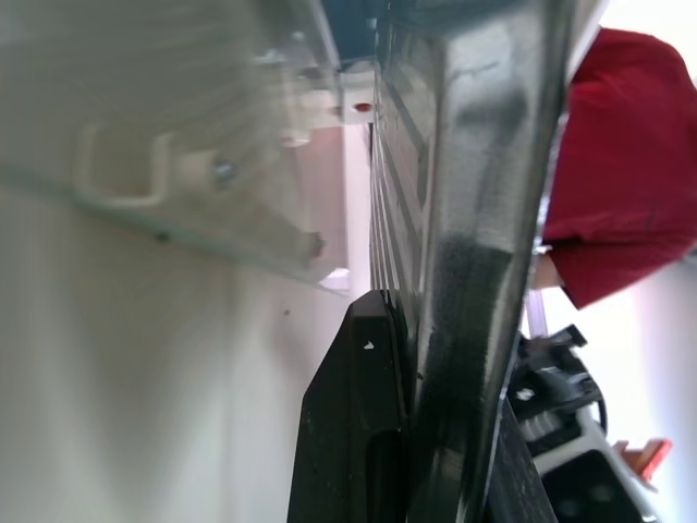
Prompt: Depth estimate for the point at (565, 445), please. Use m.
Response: 0.201 meters.

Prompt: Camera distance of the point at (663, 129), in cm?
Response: 85.5 centimeters.

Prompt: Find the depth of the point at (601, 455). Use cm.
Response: 19.5 centimeters.

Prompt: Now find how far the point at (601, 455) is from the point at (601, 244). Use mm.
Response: 812 millimeters.

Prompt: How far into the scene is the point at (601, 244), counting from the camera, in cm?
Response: 88.4 centimeters.

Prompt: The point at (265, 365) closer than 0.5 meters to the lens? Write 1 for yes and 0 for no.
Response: 1

